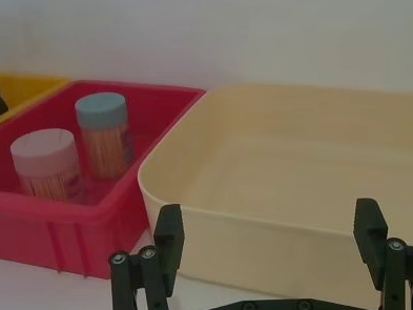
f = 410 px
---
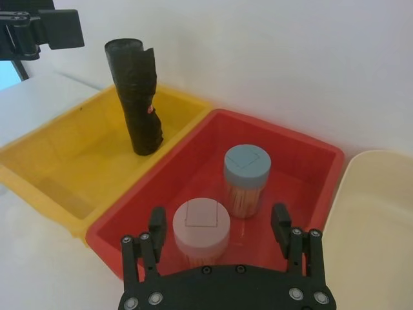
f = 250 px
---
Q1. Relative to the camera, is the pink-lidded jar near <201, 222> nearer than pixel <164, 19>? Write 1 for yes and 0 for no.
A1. 1

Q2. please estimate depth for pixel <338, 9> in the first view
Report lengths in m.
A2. 0.431

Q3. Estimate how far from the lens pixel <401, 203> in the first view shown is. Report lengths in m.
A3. 0.394

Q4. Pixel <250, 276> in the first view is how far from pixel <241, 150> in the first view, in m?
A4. 0.204

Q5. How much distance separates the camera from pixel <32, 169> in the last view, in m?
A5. 0.365

